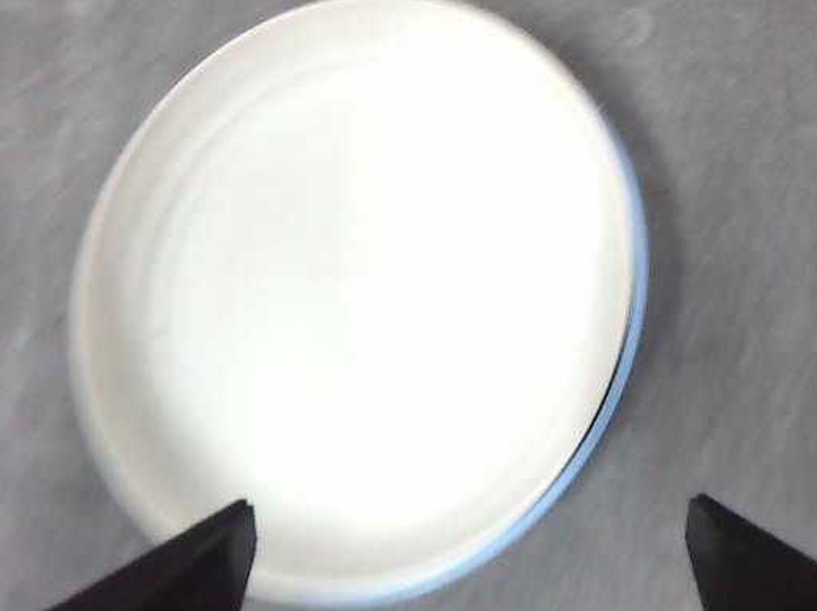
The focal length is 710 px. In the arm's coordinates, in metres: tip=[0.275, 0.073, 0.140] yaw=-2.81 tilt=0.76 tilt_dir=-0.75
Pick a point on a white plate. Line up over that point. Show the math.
White plate: at (357, 288)
Where the gripper would land: (621, 537)
Error right in the image ≈ -0.092 m
Error up in the image ≈ 0.092 m
Image right, in the arm's axes = (cos(yaw), sin(yaw)) = (cos(-2.81), sin(-2.81)) = (-0.946, -0.326)
Image up, in the arm's axes = (-sin(yaw), cos(yaw)) = (0.326, -0.946)
Move = error right × image right + error up × image up = -0.092 × (-0.946, -0.326) + 0.092 × (0.326, -0.946) = (0.117, -0.057) m
Goal = tip + move = (0.275, 0.073) + (0.117, -0.057) = (0.392, 0.016) m
Length of the move = √(0.117² + (-0.057)²) = 0.130 m
Already lined up (within 0.02 m)? 0.130 ≥ 0.02, so no
